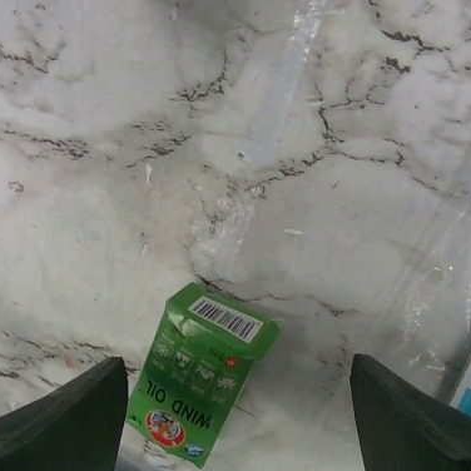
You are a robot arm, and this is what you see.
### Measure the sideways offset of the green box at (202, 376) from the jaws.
1.1 cm to the left

